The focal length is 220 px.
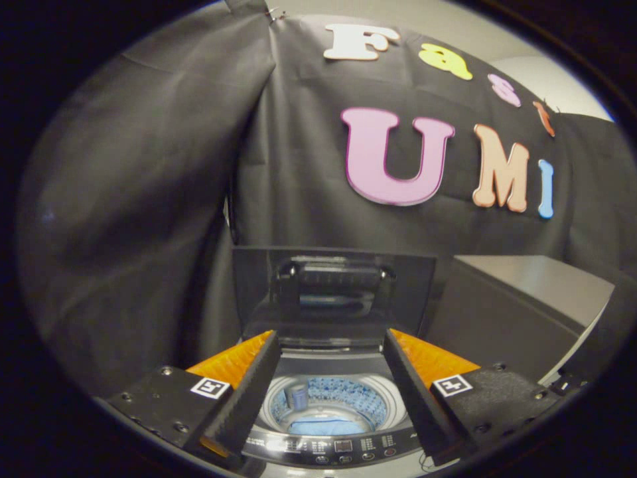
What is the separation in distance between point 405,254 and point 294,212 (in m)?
0.303

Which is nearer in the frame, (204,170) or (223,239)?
(204,170)

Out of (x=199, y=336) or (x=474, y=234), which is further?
(x=474, y=234)

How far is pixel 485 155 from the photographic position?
450 millimetres

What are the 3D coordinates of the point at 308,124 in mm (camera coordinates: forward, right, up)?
(478, -31, 331)

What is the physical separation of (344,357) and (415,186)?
47.8cm

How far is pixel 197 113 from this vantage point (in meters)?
0.284

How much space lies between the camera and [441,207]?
1.670ft

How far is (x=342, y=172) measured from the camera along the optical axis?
0.508 meters

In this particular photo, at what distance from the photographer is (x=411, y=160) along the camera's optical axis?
0.484 meters

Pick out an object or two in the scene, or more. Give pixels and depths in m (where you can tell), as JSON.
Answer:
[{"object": "small grey top-loading washing machine", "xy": [332, 405]}, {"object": "black cloth wall", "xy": [306, 179], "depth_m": 0.515}, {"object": "raised dark lid", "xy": [332, 293], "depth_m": 0.339}, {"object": "washer", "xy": [332, 451]}]

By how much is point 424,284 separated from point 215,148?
494 mm

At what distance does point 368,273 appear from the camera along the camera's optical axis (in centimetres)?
32.9

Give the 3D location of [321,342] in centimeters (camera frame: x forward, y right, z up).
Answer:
(37.1, 0.2, -22.6)

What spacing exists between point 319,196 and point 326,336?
361 mm

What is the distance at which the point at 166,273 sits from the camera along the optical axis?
295 millimetres

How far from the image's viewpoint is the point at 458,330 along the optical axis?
282 mm

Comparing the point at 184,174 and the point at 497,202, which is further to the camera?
the point at 497,202
